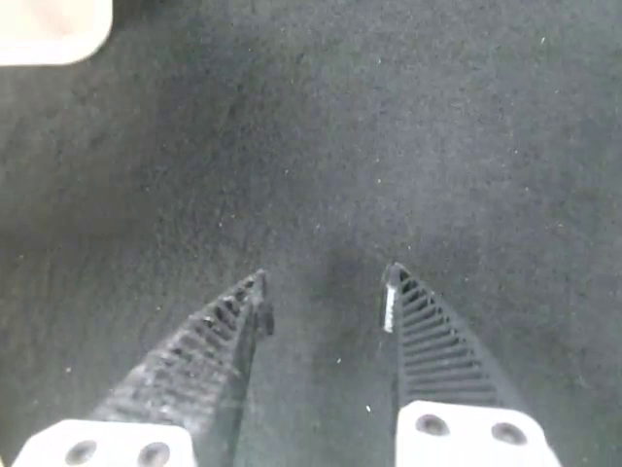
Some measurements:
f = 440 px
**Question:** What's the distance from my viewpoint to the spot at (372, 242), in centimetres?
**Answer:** 15.8 centimetres

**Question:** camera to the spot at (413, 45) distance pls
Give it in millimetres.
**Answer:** 167 millimetres

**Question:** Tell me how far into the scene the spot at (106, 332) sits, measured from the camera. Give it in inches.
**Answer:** 6.0 inches

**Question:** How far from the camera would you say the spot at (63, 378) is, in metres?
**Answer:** 0.151 metres

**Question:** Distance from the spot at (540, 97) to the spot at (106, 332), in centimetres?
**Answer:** 17.9 centimetres

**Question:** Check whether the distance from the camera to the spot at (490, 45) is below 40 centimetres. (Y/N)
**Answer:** Y

